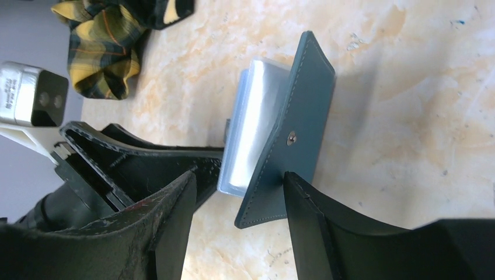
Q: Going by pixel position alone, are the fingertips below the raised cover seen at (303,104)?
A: yes
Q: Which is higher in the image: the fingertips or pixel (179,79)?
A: pixel (179,79)
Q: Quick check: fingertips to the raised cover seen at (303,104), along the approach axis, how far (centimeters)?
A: 2.5 cm
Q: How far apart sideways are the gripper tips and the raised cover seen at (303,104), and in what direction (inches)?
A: 1.4 in right
